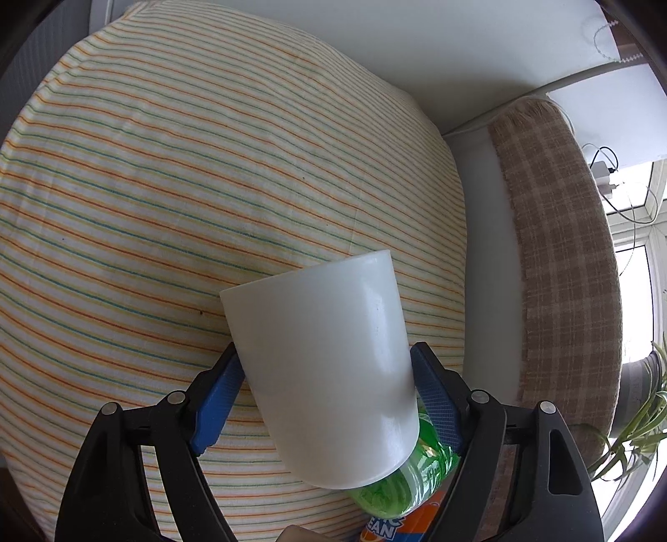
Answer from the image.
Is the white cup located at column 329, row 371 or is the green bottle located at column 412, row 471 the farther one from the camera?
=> green bottle
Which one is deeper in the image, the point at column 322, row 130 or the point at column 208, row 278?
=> point at column 322, row 130
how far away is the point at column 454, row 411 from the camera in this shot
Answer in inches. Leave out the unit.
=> 2.6
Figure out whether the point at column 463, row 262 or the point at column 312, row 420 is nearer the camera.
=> point at column 312, row 420
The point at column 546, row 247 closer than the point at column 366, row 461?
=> No
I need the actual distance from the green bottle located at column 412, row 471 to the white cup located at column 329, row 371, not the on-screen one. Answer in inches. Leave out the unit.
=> 3.4
